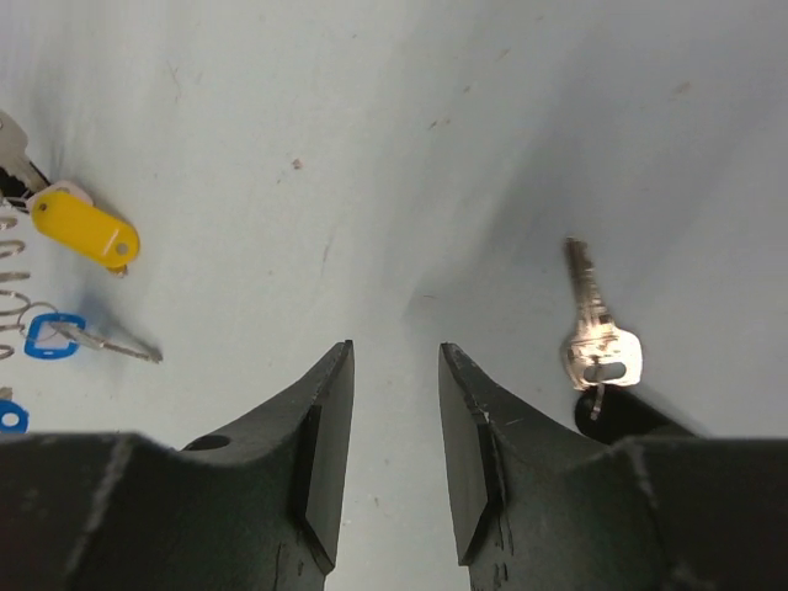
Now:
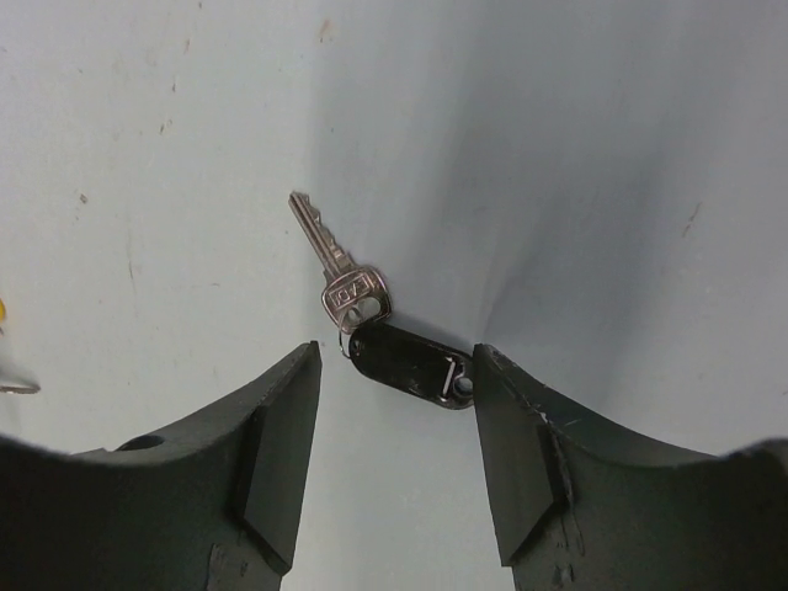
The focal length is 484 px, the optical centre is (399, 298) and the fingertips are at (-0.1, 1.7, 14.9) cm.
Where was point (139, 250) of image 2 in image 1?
[346, 235]
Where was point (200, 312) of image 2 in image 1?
[398, 318]
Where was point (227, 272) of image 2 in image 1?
[451, 289]
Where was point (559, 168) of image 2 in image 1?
out of view
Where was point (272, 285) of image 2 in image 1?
[504, 317]
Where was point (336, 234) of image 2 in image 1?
[603, 290]
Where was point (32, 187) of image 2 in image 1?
[234, 135]
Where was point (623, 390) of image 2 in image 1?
out of view
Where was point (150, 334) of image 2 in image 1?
[322, 322]
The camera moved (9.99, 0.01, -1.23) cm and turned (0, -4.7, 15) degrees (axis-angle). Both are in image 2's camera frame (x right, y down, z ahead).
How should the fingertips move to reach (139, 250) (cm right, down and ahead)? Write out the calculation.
In image 1: (346, 235)
Lens distortion: small
With the camera's turn undone = (346, 235) rotated by (0, 4.7, -15) degrees = (371, 246)
Parallax in x = 371 − 139 = 232 px
Pixels from centre = 371 − 399 = -28 px
Depth = (focal length × move right − pixels from centre × move ahead) ÷ parallax = (484 × 9.99 − (-28) × (-1.23)) ÷ 232 = (4835.16 − 34.44) ÷ 232 = 4800.72 ÷ 232 = 20.7 cm
Right of the camera ≈ -11.3 cm
Down from the camera ≈ -2.1 cm
From the fingertips = (right, down, depth) − fingertips = (-11.3, -2.1, 20.7) − (-0.1, 1.7, 14.9) = (-11.2, -3.8, 5.8) cm
Would the fingertips close on that exact spot? no
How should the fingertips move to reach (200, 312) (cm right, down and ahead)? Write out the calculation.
In image 1: (398, 318)
Lens distortion: small
With the camera's turn undone = (398, 318) rotated by (0, 4.7, -15) degrees = (443, 312)
Parallax in x = 443 − 200 = 243 px
Pixels from centre = 443 − 399 = 44 px
Depth = (focal length × move right − pixels from centre × move ahead) ÷ parallax = (484 × 9.99 − 44 × (-1.23)) ÷ 243 = (4835.16 − (-54.12)) ÷ 243 = 4889.28 ÷ 243 = 20.1 cm
Right of the camera = (x − centre x) × depth ÷ focal length = (200 − 399) × 20.1 ÷ 484 = -8.3 cm
Down from the camera = (y − centre y) × depth ÷ focal length = (312 − 298) × 20.1 ÷ 484 = 0.6 cm
From the fingertips = (right, down, depth) − fingertips = (-8.3, 0.6, 20.1) − (-0.1, 1.7, 14.9) = (-8.2, -1.1, 5.2) cm
Would the fingertips close on that exact spot? no
